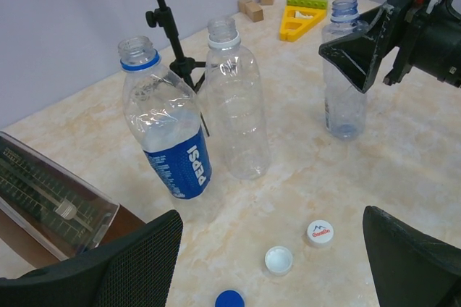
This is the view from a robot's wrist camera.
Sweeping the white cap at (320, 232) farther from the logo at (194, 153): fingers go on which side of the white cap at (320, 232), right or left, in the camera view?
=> Left
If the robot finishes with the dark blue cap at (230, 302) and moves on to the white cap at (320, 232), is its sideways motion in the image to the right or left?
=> Right
